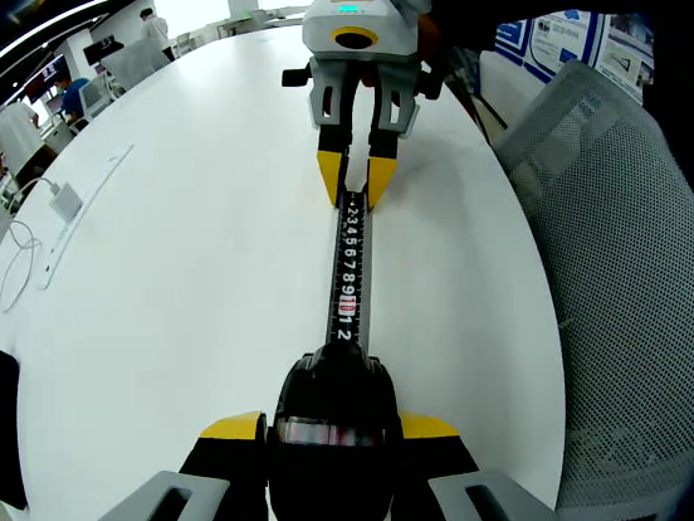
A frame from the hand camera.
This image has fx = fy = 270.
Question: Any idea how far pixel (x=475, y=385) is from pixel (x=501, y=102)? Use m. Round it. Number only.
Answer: 2.05

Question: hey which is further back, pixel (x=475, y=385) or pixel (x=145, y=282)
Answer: pixel (x=145, y=282)

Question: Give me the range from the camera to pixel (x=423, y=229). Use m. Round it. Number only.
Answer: 0.22

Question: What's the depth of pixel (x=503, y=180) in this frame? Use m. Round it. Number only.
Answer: 0.27

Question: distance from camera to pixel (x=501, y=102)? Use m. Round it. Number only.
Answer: 1.43

